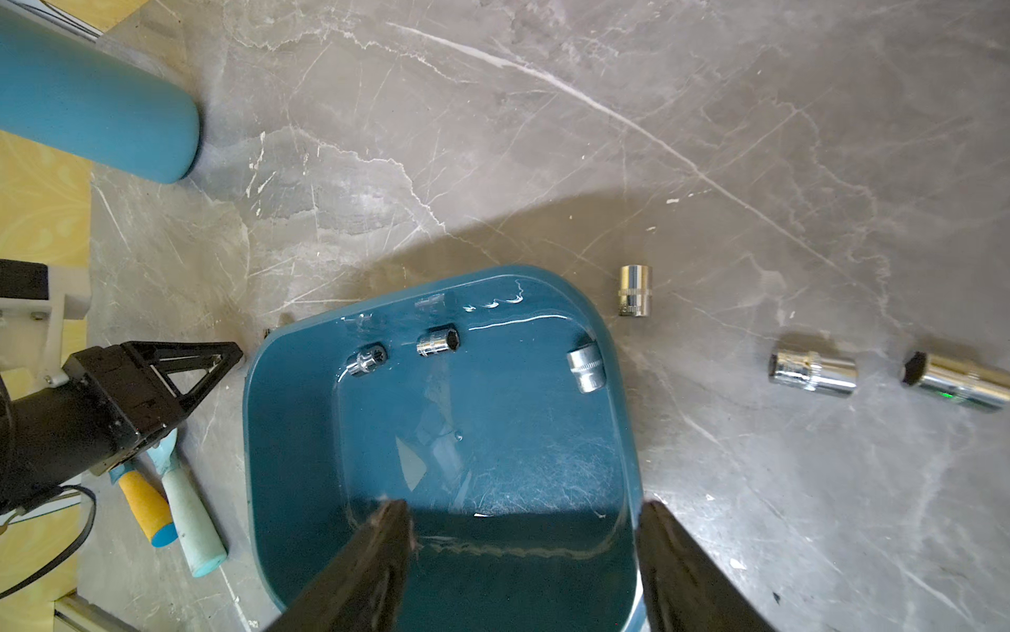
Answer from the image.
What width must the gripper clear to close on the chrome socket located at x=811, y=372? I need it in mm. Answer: 16 millimeters
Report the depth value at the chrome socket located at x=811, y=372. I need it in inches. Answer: 6.2 inches
